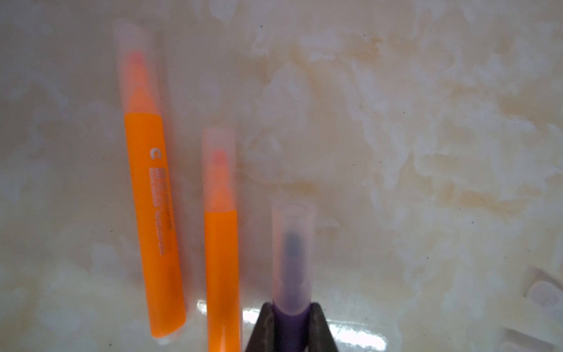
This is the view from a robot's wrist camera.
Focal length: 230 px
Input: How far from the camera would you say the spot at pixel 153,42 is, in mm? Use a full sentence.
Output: Seen from the camera, the spot at pixel 153,42 lies at a depth of 114 mm.
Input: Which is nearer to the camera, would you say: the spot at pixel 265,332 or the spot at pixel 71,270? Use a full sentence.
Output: Out of the spot at pixel 265,332 and the spot at pixel 71,270, closest to the camera is the spot at pixel 265,332.
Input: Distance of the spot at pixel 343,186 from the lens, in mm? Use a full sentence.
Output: In camera coordinates, the spot at pixel 343,186 has a depth of 119 mm.
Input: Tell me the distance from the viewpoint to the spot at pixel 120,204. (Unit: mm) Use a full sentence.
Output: In this image, the depth of the spot at pixel 120,204 is roughly 115 mm.
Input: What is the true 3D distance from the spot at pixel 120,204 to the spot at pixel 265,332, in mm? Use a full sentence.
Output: The segment joining the spot at pixel 120,204 and the spot at pixel 265,332 has a length of 91 mm.
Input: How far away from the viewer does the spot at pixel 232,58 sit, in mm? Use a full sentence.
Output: The distance between the lens and the spot at pixel 232,58 is 115 mm.
